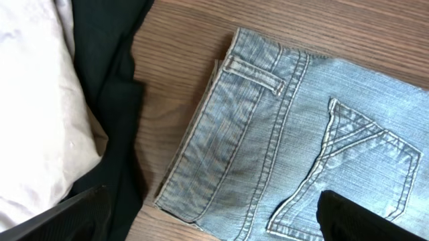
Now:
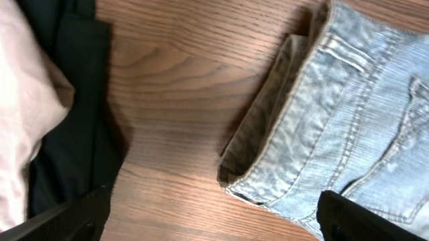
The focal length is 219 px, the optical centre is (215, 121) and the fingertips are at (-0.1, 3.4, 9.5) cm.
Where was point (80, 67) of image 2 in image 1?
[116, 120]
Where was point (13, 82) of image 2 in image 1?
[62, 134]
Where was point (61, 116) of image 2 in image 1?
[95, 162]
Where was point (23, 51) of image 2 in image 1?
[75, 110]
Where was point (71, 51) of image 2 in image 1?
[110, 106]
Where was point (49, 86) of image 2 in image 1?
[91, 137]
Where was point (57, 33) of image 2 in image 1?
[101, 92]
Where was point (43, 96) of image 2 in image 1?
[84, 145]
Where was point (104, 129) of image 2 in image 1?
[130, 174]
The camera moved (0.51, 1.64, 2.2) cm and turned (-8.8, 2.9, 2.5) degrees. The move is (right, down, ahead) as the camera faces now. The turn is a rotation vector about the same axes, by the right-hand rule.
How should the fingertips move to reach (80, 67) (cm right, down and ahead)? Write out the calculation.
Match in image 1: (116, 120)
Lens distortion: small
Without the rotation = (116, 120) rotated by (8.8, -2.9, -2.5) degrees = (100, 90)
Shift in y = 90 - 67 = 23 px
Pixels from centre = 90 - 121 = -31 px
Depth = (focal length × move down - pixels from centre × move ahead) / shift = (219 × 1.64 - (-31) × 2.2) / 23 = (359.16 - (-68.2)) / 23 = 427.36 / 23 = 18.6 cm
Right of the camera = (x - centre x) × depth / focal length = (80 - 215) × 18.6 / 219 = -11.5 cm
Down from the camera = (y - centre y) × depth / focal length = (67 - 121) × 18.6 / 219 = -4.6 cm
From the fingertips = (right, down, depth) - fingertips = (-11.5, -4.6, 18.6) - (-0.1, 3.4, 9.5) = (-11.4, -8.0, 9.1) cm
Would closing now pinch that exact spot? no
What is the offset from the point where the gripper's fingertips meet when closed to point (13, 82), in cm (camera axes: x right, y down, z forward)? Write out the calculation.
Match in image 1: (62, 134)
Lens distortion: small
Without the rotation = (62, 134) rotated by (8.8, -2.9, -2.5) degrees = (45, 107)
Shift in x = 45 - 13 = 32 px
Pixels from centre = 45 - 215 = -170 px
Depth = (focal length × move right - pixels from centre × move ahead) / shift = (219 × 0.51 - (-170) × 2.2) / 32 = (111.69 - (-374)) / 32 = 485.69 / 32 = 15.2 cm
Right of the camera ≈ -14.3 cm
Down from the camera ≈ -2.7 cm
From the fingertips = (right, down, depth) - fingertips = (-14.3, -2.7, 15.2) - (-0.1, 3.4, 9.5) = (-14.2, -6.1, 5.7) cm
Would closing now pinch that exact spot? no
